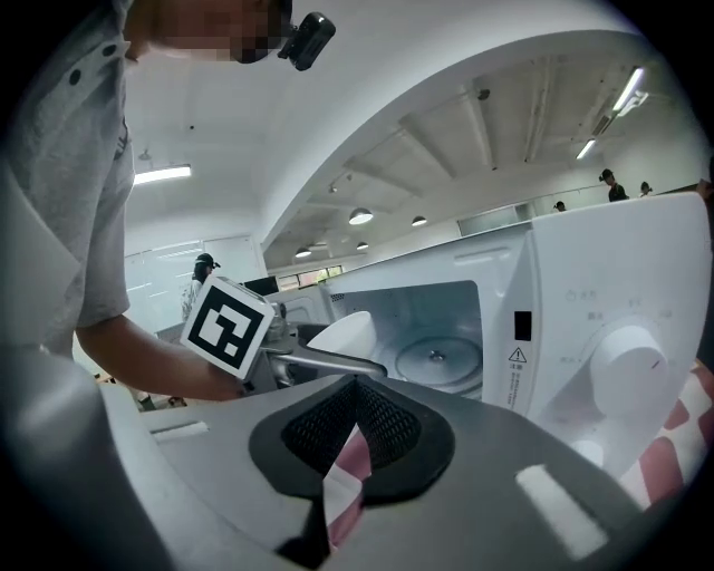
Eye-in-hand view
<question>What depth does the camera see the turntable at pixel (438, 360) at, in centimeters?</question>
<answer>29.5 centimeters from the camera.</answer>
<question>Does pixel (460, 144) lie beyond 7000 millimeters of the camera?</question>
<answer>no</answer>
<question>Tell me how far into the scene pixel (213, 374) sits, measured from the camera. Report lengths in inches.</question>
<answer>Roughly 4.8 inches.</answer>
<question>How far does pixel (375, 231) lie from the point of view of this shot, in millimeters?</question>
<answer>The camera is 6846 millimeters from pixel (375, 231).</answer>
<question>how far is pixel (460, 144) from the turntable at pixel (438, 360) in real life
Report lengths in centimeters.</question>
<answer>Looks like 518.9 centimeters.</answer>
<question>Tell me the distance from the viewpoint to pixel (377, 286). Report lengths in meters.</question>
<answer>0.213 meters.</answer>
